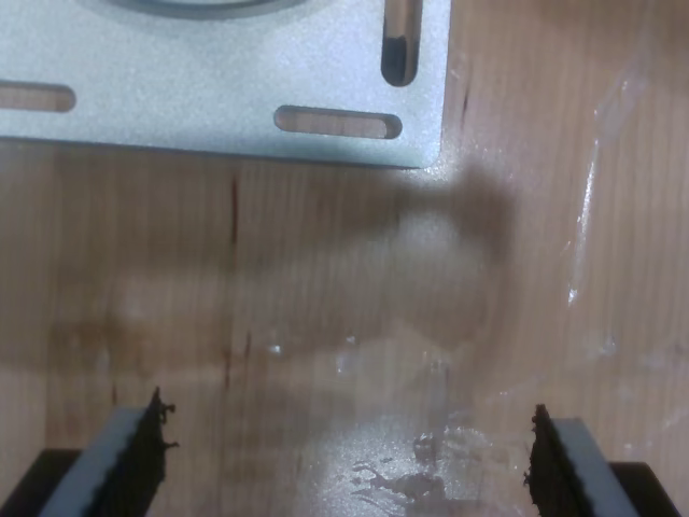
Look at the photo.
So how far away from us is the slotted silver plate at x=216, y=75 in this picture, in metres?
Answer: The depth is 0.156 m.
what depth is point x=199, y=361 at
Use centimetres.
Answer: 17.1 cm from the camera.
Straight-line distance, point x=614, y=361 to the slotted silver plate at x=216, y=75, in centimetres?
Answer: They're about 13.2 cm apart.
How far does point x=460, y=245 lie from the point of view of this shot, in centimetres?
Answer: The depth is 17.6 cm.
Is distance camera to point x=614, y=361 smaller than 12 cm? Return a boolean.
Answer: false
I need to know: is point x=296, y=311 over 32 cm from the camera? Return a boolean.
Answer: false
